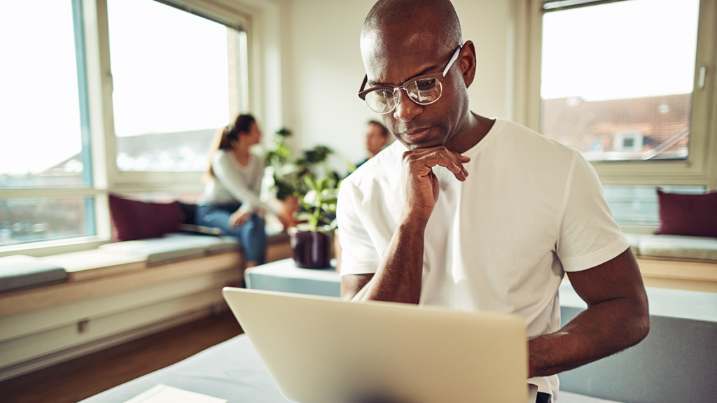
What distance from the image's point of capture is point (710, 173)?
335 cm

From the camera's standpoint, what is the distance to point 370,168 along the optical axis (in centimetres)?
108

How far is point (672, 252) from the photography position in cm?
275

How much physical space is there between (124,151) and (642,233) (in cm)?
417

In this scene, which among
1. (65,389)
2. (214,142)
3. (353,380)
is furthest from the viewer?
(214,142)

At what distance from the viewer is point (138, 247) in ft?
9.61

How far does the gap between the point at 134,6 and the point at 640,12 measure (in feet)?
13.2

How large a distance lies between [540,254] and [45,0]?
3.54m

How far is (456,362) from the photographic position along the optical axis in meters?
0.48

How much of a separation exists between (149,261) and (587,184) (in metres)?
2.63

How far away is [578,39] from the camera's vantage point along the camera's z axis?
12.1 ft

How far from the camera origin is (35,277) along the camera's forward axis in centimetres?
219

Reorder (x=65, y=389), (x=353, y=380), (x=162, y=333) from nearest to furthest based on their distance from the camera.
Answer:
1. (x=353, y=380)
2. (x=65, y=389)
3. (x=162, y=333)

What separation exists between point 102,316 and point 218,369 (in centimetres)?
216

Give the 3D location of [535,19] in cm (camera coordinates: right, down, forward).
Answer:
(153, -157, 378)

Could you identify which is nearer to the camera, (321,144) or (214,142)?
(214,142)

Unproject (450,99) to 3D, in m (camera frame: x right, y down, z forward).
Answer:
(0.19, -0.20, 0.88)

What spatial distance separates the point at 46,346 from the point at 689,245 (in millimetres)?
3904

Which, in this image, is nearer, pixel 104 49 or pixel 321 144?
pixel 104 49

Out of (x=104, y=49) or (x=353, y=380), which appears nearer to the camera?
(x=353, y=380)

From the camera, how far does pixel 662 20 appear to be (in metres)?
3.41

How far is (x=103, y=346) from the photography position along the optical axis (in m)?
2.79

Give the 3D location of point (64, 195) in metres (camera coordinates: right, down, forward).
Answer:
(-2.01, -0.04, 3.00)
